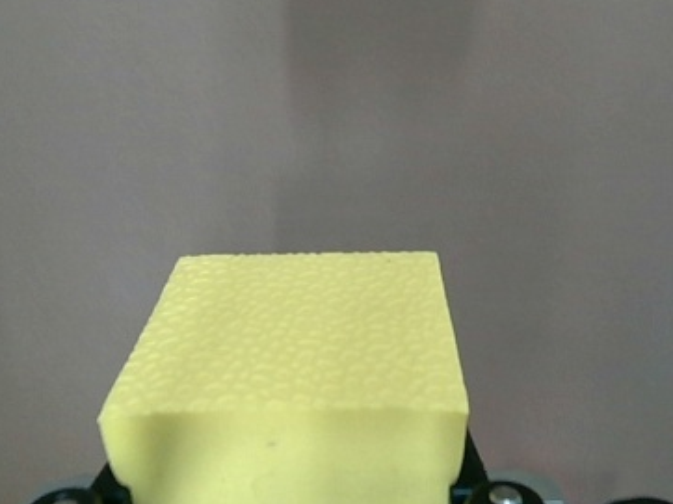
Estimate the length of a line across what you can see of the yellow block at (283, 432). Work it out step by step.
True span ≈ 5.7 cm
Endpoints: (101, 432), (463, 432)
Span in pixels = 463 − 101 = 362 px
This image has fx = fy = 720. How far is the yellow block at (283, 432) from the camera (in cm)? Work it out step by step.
Depth = focal length × true span ÷ span in pixels = 720 × 5.7 ÷ 362 = 11.3 cm
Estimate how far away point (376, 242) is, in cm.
29.0
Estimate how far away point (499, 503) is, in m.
0.11
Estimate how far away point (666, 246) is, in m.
0.30
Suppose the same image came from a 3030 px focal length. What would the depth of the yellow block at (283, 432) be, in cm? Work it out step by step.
Depth = focal length × true span ÷ span in pixels = 3030 × 5.7 ÷ 362 = 47.7 cm
